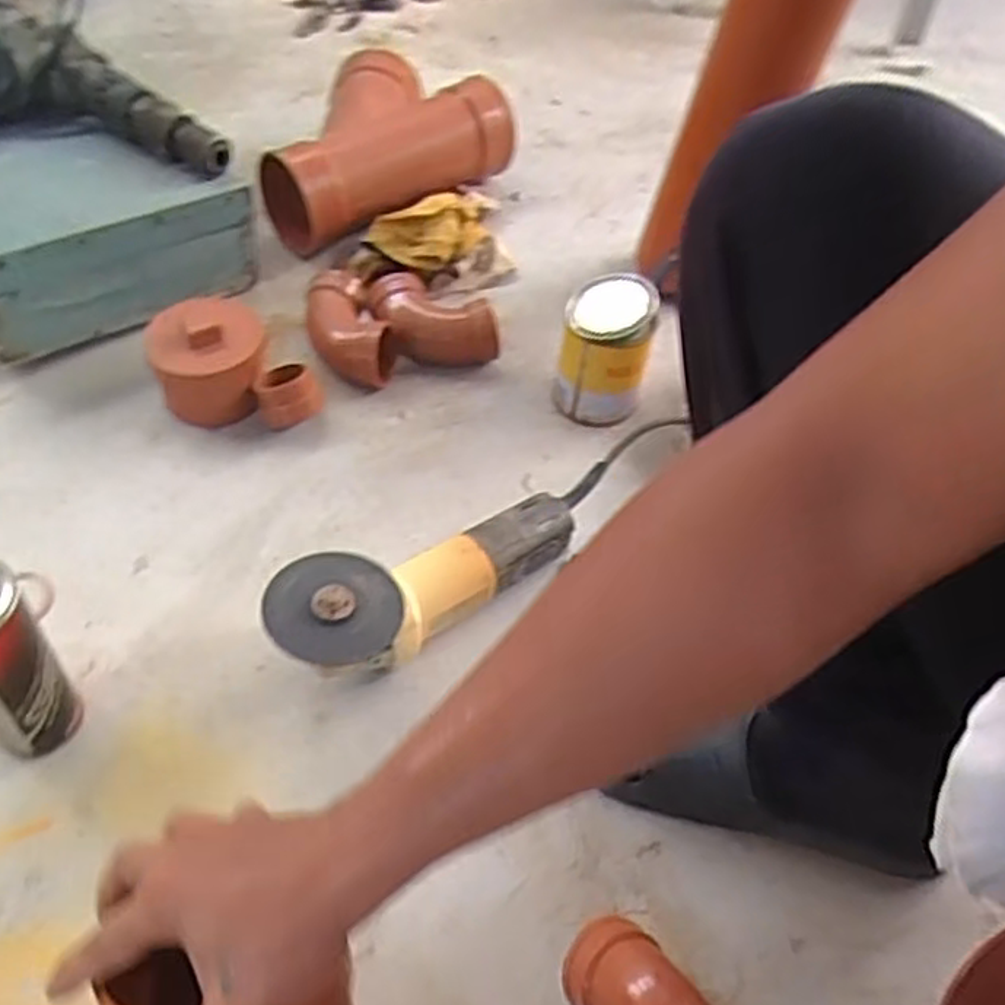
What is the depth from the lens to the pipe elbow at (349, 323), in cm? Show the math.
Opposite edges: (314, 278), (382, 388)
Physical span across the view ≈ 13.2 cm
Apparent span = √((382 − 314)² + (388 − 278)²) = 129 px
Focal length ≈ 920 px
Depth = focal length × physical span / apparent span = 920 × 13.2 / 129 = 94.1 cm
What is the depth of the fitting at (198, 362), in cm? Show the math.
Opposite edges: (205, 297), (205, 429)
Physical span across the view ≈ 12.9 cm
Apparent span = 429 − 297 = 132 px
Depth = focal length × physical span / apparent span = 920 × 12.9 / 132 = 89.9 cm
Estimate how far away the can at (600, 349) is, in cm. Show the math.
Opposite edges: (624, 272), (583, 425)
Physical span across the view ≈ 14.9 cm
Apparent span = √((624 − 583)² + (425 − 272)²) = 158 px
Depth = focal length × physical span / apparent span = 920 × 14.9 / 158 = 86.8 cm
